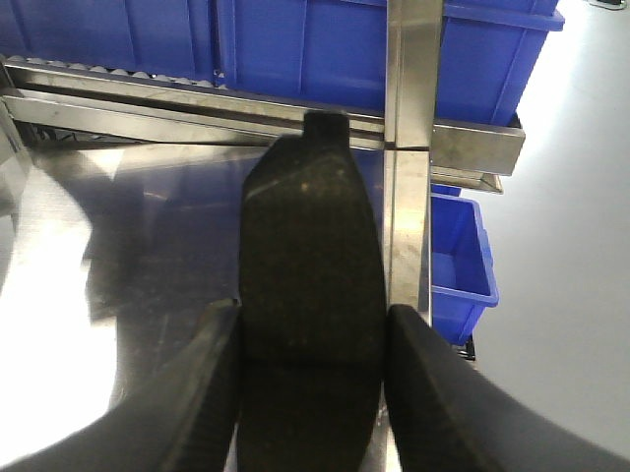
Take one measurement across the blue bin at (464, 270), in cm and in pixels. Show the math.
Actual size ≈ 37.9 cm
Edge pixels: (464, 198), (465, 340)
Size in the image = √((465 - 464)² + (340 - 198)²) = 142 px
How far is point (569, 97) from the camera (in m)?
2.645
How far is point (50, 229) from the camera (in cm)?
57.3
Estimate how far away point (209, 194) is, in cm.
61.3
